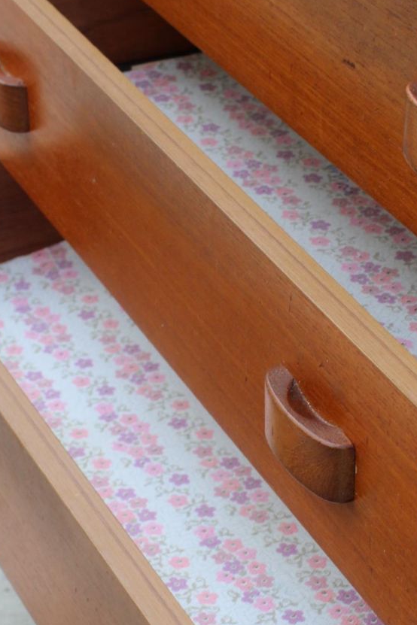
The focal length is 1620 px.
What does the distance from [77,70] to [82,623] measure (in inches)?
13.8

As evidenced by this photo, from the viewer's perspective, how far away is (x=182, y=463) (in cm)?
109

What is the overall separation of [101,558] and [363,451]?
17 cm

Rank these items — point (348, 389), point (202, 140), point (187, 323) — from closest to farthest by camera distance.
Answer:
point (348, 389) → point (187, 323) → point (202, 140)

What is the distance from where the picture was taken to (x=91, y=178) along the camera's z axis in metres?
1.06

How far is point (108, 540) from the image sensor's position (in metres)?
0.88

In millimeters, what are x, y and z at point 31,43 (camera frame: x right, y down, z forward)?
(-122, -186, 1126)

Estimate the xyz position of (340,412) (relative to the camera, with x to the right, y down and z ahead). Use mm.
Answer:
(65, 50, 798)

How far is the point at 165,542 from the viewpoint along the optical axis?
1029mm

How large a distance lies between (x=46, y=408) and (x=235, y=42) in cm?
32

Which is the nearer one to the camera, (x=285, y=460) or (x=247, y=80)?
(x=285, y=460)

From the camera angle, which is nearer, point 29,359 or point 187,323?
point 187,323

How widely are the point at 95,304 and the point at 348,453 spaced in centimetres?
52

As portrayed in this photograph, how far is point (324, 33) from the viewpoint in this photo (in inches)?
34.8

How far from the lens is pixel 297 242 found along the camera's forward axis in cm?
99

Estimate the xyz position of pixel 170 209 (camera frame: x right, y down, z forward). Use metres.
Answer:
(-0.02, -0.06, 0.94)

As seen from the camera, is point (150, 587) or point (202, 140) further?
point (202, 140)

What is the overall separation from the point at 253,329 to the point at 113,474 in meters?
0.26

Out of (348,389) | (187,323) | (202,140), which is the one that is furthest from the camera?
(202,140)

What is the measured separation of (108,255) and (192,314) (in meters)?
0.14

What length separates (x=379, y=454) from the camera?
2.52 ft

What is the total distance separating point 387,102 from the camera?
84cm

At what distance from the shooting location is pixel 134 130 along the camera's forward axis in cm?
97
